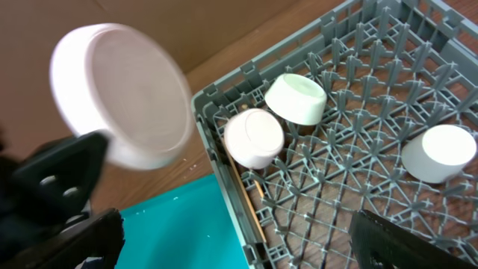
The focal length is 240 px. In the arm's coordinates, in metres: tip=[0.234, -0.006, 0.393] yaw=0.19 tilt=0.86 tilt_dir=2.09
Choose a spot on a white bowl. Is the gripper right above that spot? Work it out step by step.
White bowl: at (120, 89)
Going straight down, the gripper lands at: (313, 227)
Gap right in the image: about -0.148 m
Gap up in the image: about 0.127 m
Image right, in the arm's axes = (cos(yaw), sin(yaw)) = (cos(0.19), sin(0.19)) = (0.982, 0.189)
Image up, in the arm's axes = (-sin(yaw), cos(yaw)) = (-0.189, 0.982)
Move = gap right * image right + gap up * image up = -0.148 * (0.982, 0.189) + 0.127 * (-0.189, 0.982) = (-0.169, 0.097) m
New position = tip + move = (0.234, -0.006) + (-0.169, 0.097) = (0.065, 0.091) m
Distance to move = sqrt((-0.169)^2 + 0.097^2) = 0.195 m
Lined up (within 0.02 m)? 0.195 >= 0.02, so no
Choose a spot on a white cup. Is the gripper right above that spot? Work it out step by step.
White cup: at (438, 152)
Going straight down, the gripper lands at: (313, 227)
Gap right in the image: about 0.181 m
Gap up in the image: about 0.094 m
Image right, in the arm's axes = (cos(yaw), sin(yaw)) = (cos(0.19), sin(0.19)) = (0.982, 0.189)
Image up, in the arm's axes = (-sin(yaw), cos(yaw)) = (-0.189, 0.982)
Move = gap right * image right + gap up * image up = 0.181 * (0.982, 0.189) + 0.094 * (-0.189, 0.982) = (0.160, 0.127) m
New position = tip + move = (0.234, -0.006) + (0.160, 0.127) = (0.394, 0.121) m
Distance to move = sqrt(0.160^2 + 0.127^2) = 0.204 m
Lined up (within 0.02 m)? 0.204 >= 0.02, so no
